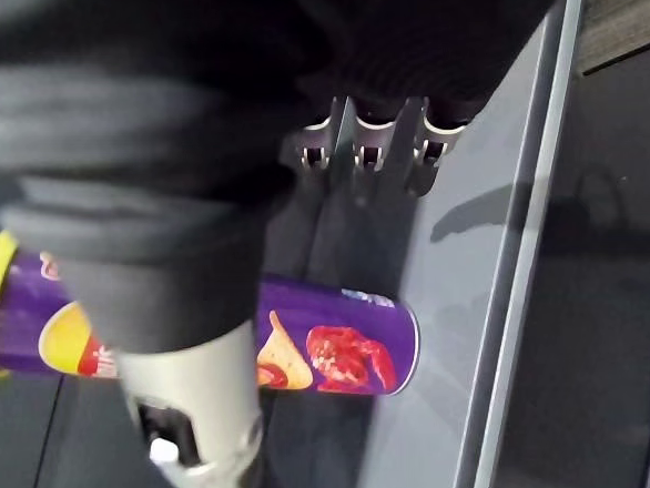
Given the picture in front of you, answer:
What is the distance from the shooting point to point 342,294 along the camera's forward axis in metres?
0.204

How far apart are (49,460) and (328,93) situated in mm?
432

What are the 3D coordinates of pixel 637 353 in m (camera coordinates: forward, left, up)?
(0.354, -0.327, -0.115)

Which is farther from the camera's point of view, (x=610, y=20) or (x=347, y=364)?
(x=610, y=20)

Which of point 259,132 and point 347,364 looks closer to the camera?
point 259,132

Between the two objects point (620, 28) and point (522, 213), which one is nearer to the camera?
point (522, 213)

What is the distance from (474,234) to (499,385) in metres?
0.087

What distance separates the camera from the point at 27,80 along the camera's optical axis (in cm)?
4.1

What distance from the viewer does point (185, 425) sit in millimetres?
71

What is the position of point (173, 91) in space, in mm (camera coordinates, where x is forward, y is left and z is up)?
(43, 19, 19)

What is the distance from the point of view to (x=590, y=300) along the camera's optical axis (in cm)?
40.0

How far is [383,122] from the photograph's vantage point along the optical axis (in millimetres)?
127

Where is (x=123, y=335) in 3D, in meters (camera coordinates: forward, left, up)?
(0.062, 0.038, -0.017)

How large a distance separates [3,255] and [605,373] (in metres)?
0.514

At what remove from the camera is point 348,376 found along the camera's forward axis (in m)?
0.188

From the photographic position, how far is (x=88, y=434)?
0.318m

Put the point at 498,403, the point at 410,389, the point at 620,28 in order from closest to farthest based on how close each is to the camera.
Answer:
the point at 498,403
the point at 410,389
the point at 620,28

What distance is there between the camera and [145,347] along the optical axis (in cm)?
6.3

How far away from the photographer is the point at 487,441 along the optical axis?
0.176m

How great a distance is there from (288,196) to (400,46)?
0.035m

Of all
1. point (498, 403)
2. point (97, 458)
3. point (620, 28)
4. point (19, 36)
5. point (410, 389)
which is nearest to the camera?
point (19, 36)

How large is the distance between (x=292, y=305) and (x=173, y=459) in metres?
0.105

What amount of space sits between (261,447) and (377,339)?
0.397 ft
